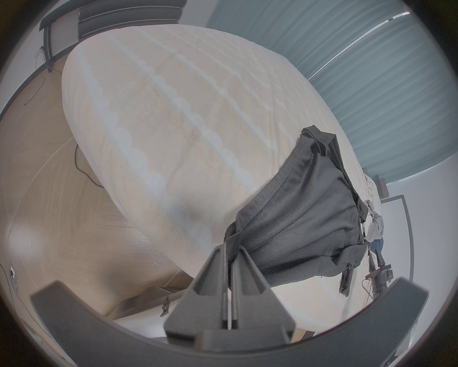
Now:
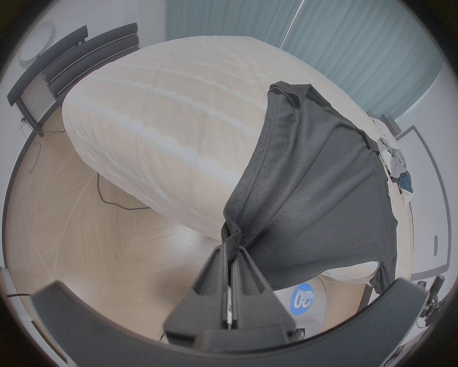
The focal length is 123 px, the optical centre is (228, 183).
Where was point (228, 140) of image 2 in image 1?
[210, 180]
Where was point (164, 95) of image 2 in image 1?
[161, 89]
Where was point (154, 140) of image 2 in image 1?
[122, 150]
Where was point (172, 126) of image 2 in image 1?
[148, 138]
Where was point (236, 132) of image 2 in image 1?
[223, 171]
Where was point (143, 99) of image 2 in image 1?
[135, 86]
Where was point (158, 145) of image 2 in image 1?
[123, 159]
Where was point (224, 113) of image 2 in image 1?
[220, 139]
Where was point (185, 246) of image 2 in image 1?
[142, 244]
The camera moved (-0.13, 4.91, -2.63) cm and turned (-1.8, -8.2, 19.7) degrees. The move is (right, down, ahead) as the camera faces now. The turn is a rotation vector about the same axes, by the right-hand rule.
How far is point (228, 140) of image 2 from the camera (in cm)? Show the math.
In image 1: (210, 180)
Lens distortion: small
Corrected for the turn = (210, 180) rotated by (1.8, 8.2, -19.7) degrees = (227, 179)
Shift in y = 179 - 140 = 39 px
Pixels from centre = 179 - 183 = -4 px
Depth = (focal length * move down - pixels from centre * move ahead) / shift = (123 * 4.91 - (-4) * (-2.63)) / 39 = (603.93 - 10.52) / 39 = 593.41 / 39 = 15.2 cm
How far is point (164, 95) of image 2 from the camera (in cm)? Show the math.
In image 1: (161, 89)
Lens distortion: too large to triangulate
Depth by eye ~ 15.3 cm
